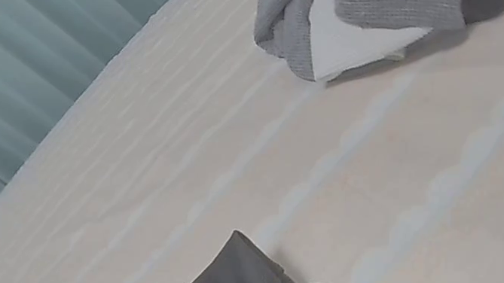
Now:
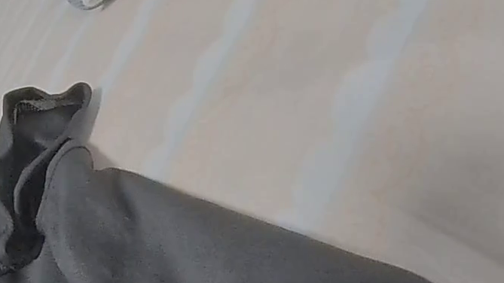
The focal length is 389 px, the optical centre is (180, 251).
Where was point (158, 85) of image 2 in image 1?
[388, 187]
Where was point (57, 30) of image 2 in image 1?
[269, 88]
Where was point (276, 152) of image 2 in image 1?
out of view
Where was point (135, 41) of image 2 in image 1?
[365, 134]
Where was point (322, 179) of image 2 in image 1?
out of view
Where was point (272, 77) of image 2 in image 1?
out of view
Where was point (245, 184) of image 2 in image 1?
out of view
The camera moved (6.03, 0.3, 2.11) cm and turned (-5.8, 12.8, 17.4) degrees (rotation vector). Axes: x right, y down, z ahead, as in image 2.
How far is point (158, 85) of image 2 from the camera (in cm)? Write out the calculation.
Match in image 1: (388, 187)
Lens distortion: too large to triangulate
Depth by eye ~ 18.6 cm
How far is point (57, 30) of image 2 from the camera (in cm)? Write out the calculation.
Match in image 1: (269, 88)
Lens distortion: too large to triangulate
Depth by eye ~ 29.9 cm
